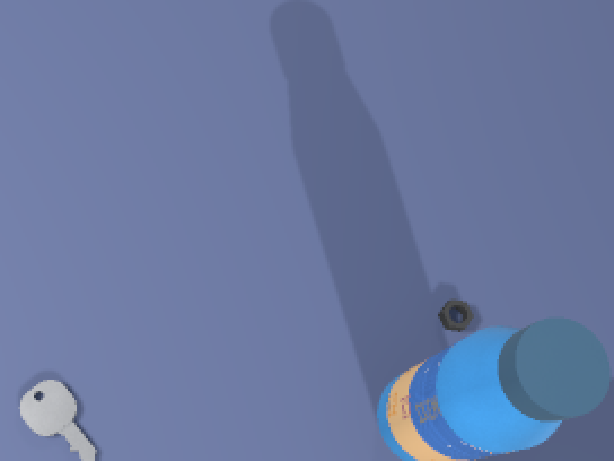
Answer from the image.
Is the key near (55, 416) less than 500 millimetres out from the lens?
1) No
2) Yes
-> 2
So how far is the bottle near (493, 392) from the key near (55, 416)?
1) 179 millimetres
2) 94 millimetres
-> 1
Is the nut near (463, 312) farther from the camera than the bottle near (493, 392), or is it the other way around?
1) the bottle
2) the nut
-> 2
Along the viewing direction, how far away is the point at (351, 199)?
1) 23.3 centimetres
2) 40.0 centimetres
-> 2
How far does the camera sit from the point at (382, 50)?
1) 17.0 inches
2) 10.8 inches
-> 1
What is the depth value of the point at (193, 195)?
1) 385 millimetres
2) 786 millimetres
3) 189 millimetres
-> 1
